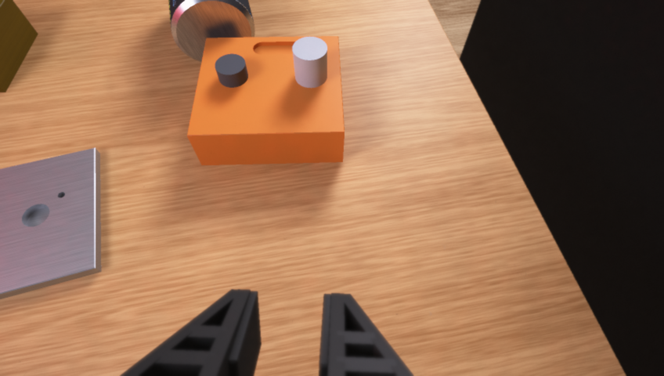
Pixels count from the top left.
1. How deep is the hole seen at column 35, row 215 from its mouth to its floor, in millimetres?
6 mm
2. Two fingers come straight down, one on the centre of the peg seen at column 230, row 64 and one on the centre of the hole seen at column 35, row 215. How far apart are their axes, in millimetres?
180 mm
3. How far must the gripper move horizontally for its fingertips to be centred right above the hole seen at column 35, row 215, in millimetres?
237 mm
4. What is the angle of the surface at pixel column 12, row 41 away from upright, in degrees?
0°
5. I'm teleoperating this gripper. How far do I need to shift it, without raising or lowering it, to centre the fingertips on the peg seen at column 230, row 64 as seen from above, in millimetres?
233 mm
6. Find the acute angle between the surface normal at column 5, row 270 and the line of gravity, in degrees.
0°
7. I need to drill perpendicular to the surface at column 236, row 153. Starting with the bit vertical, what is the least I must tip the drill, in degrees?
90°
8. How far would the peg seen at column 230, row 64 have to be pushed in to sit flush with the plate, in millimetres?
14 mm
